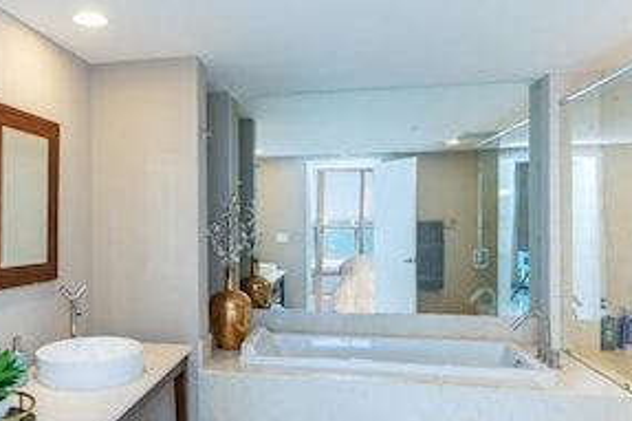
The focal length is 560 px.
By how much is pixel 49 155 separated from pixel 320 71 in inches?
62.9

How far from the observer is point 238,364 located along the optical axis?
3088mm

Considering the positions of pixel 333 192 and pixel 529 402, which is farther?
pixel 333 192

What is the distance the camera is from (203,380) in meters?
2.90

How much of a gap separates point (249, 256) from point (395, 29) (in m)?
1.87

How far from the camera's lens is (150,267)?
288 centimetres

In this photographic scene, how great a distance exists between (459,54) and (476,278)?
1.53 meters

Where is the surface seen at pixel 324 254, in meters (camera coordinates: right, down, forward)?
(0.02, 0.31, 3.95)

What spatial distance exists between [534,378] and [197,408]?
5.59 feet

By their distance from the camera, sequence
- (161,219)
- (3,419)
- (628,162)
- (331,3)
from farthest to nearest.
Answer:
(628,162)
(161,219)
(331,3)
(3,419)

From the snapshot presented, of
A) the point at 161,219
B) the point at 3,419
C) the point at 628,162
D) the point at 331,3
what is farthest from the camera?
the point at 628,162

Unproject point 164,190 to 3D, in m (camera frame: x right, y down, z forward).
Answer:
(-0.82, -0.10, 2.87)

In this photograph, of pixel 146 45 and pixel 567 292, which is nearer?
pixel 146 45

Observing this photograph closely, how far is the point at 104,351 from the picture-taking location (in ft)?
7.67

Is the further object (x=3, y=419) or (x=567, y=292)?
(x=567, y=292)

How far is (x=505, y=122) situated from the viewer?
3958mm

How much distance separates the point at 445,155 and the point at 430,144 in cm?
13

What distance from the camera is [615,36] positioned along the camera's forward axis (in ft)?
9.70

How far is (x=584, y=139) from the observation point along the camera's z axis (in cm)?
354

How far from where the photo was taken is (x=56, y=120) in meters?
2.52

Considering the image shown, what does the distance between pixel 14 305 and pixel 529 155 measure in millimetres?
3091

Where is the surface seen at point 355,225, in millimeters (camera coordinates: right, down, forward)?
(222, 113, 3949)

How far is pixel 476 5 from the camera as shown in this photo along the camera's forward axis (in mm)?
2426
